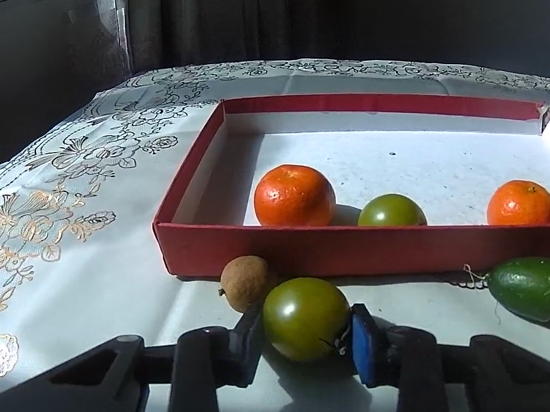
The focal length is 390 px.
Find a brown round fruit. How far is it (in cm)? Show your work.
Pixel: (247, 278)
Edges: (225, 296), (268, 265)
Span in pixels = √((268 - 225)² + (296 - 265)²) = 53 px
Real span ≈ 2.3 cm
Depth = focal length · real span / span in pixels = 390 · 2.3 / 53 = 16.9 cm
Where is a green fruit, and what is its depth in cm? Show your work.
Pixel: (306, 311)
Edges: (306, 278), (306, 361)
Span in pixels = 361 - 278 = 83 px
Real span ≈ 3.0 cm
Depth = focal length · real span / span in pixels = 390 · 3.0 / 83 = 14.1 cm
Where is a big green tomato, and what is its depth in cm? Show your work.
Pixel: (387, 209)
Edges: (362, 210), (421, 210)
Span in pixels = 421 - 362 = 59 px
Real span ≈ 3.0 cm
Depth = focal length · real span / span in pixels = 390 · 3.0 / 59 = 19.8 cm
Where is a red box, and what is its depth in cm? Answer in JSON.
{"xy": [463, 143], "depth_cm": 31.6}
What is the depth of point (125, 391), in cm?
7.2
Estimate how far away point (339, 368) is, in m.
0.150
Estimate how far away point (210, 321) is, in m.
0.172
